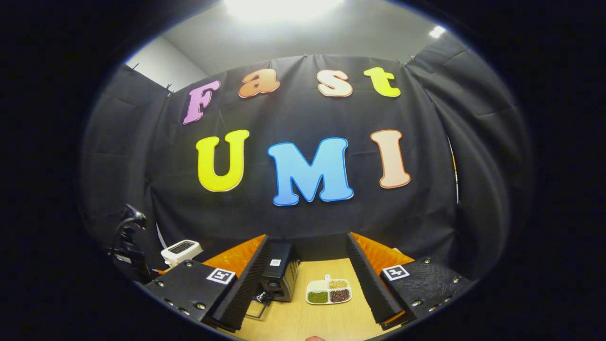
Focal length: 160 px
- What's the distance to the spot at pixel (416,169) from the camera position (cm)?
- 56.9 centimetres
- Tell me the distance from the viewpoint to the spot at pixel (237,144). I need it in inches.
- 25.5 inches
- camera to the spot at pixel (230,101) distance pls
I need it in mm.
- 659 millimetres
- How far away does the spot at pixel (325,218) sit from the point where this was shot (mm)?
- 619 millimetres
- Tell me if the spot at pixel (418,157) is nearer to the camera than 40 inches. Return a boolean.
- True
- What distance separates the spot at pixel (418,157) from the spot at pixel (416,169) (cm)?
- 6.5 centimetres
